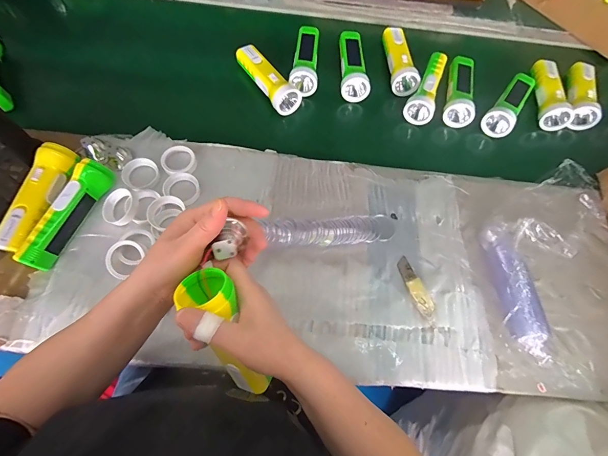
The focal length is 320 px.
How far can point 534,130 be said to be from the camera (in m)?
0.606

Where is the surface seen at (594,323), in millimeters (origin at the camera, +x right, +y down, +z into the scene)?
(410, 134, 451)

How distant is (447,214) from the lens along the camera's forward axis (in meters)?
0.512

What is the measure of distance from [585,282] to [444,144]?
12.49 inches

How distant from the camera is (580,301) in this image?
0.470 metres

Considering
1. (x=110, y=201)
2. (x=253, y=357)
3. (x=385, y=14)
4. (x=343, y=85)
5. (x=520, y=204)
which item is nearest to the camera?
(x=253, y=357)

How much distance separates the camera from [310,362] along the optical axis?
0.301 meters

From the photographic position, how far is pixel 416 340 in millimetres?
436

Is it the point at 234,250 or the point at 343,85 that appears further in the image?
the point at 343,85

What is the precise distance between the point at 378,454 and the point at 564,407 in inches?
12.14

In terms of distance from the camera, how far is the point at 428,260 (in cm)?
48.4

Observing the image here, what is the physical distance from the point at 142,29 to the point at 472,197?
2.717ft

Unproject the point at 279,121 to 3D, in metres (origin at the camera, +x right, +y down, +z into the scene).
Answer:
(-0.046, -0.200, 0.597)

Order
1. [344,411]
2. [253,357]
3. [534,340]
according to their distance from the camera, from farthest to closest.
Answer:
[534,340], [344,411], [253,357]

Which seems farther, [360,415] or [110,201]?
[110,201]

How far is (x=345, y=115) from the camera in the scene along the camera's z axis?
0.630m

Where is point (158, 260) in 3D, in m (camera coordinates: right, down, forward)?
(-0.135, 0.030, 0.297)

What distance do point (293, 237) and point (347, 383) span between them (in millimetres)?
225

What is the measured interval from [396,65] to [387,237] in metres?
0.336

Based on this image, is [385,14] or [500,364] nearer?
[500,364]

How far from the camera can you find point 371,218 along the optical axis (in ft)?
1.640

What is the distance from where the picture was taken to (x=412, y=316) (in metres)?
0.449

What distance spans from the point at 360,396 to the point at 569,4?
83.7 cm
